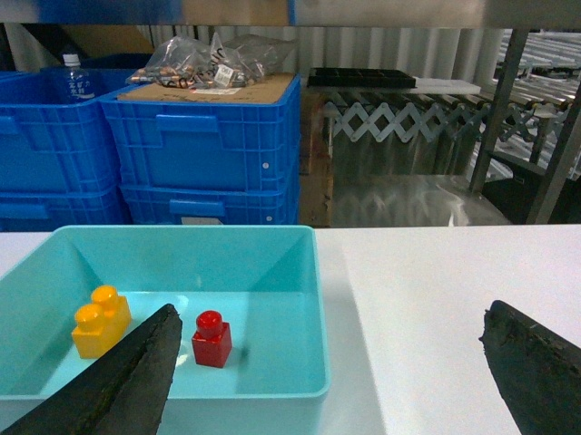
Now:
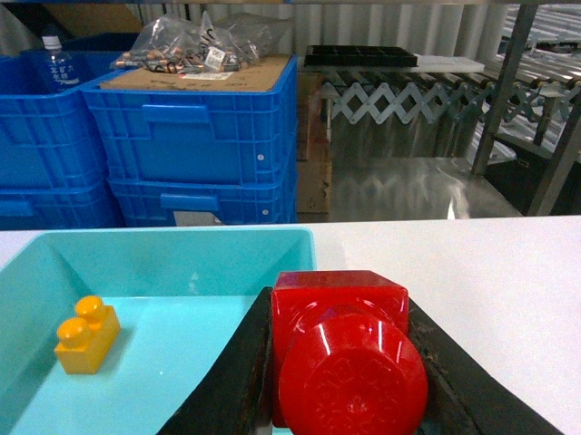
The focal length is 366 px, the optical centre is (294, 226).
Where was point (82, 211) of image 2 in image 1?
[94, 215]
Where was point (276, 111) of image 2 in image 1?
[281, 123]
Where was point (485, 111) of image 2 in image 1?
[482, 131]
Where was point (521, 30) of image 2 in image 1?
[513, 54]
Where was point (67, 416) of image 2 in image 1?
hidden
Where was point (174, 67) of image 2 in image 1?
[185, 83]
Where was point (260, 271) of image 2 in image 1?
[264, 268]
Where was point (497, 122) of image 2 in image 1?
[493, 141]
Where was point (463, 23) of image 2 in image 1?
[460, 48]
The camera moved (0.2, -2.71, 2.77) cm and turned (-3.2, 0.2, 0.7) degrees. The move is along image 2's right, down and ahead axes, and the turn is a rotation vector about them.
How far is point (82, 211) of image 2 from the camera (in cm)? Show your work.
Same point in image 1: (94, 215)
Lens distortion: small
Corrected for the turn = (94, 215) rotated by (3.2, -0.2, -0.7) degrees = (91, 197)
Disparity in y = 197 - 211 = -14 px
Pixels from centre = 197 - 226 = -29 px
Depth = (focal length · move down - pixels from centre · move ahead) / disparity = (366 · (-2.71) - (-29) · 2.77) / (-14) = (-991.86 - (-80.33)) / (-14) = -911.53 / (-14) = 65.1 cm
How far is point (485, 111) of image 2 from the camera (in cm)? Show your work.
Same point in image 1: (482, 131)
Lens distortion: small
Corrected for the turn = (482, 131) rotated by (3.2, -0.2, -0.7) degrees = (482, 107)
Disparity in y = 107 - 111 = -4 px, too small to triangulate
Depth by eye ≈ 153.0 cm
